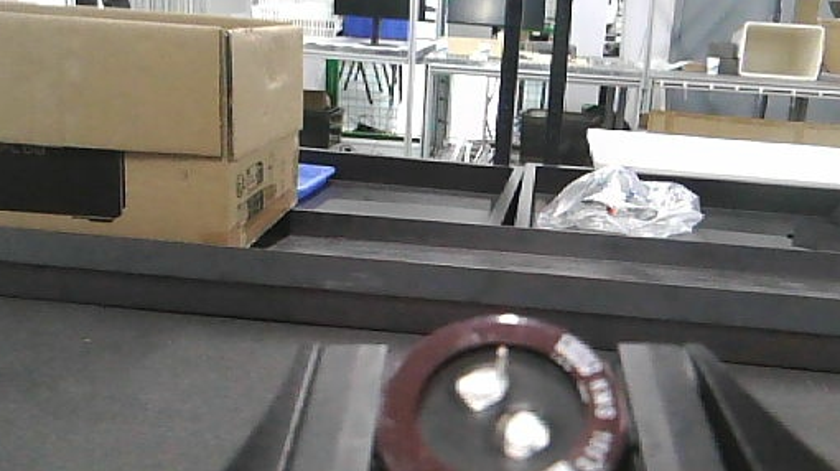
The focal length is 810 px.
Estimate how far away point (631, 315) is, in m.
0.803
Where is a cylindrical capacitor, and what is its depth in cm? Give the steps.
Pixel: (503, 430)
Opposite edges: (382, 459), (621, 459)
Apparent size = 621 − 382 = 239 px
Actual size ≈ 2.5 cm
Depth = focal length × actual size ÷ apparent size = 810 × 2.5 ÷ 239 = 8.5 cm
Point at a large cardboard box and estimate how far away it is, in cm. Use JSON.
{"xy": [126, 122], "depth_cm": 82.1}
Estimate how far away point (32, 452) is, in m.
0.591
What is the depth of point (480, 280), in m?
0.805
